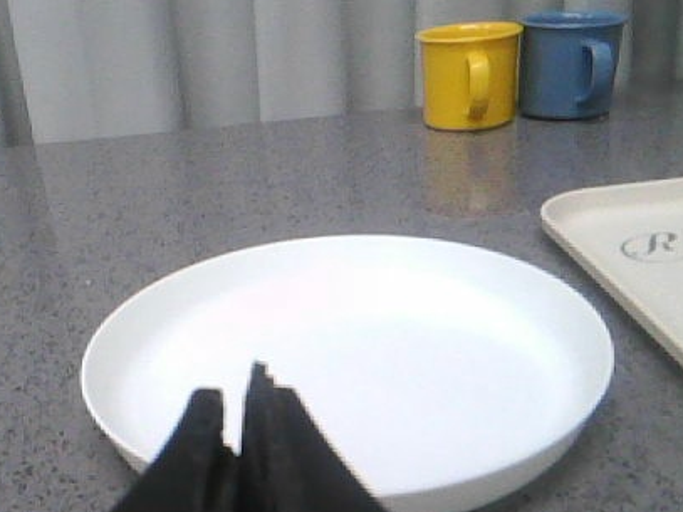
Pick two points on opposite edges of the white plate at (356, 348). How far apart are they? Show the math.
Actual span ≈ 17.9 cm
Edge pixels: (105, 319), (591, 414)
Span in the image = √((591 - 105)² + (414 - 319)²) = 495 px
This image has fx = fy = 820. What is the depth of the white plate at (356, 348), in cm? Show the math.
Depth = focal length × actual span / span in the image = 820 × 17.9 / 495 = 29.7 cm
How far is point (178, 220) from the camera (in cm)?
49.4
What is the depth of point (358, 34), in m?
0.697
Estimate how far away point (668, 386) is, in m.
0.280
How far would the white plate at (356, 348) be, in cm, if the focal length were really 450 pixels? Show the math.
Depth = focal length × actual span / span in the image = 450 × 17.9 / 495 = 16.3 cm
